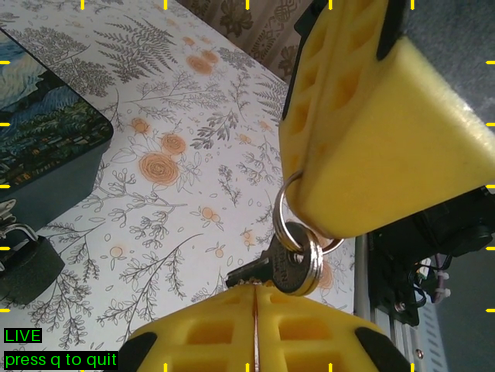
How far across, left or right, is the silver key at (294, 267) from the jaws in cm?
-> Right 0.8 cm.
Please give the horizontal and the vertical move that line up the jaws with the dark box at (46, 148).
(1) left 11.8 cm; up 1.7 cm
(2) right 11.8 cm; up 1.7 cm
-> (1)
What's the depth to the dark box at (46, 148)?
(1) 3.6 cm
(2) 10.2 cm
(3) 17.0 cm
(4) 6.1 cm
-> (3)
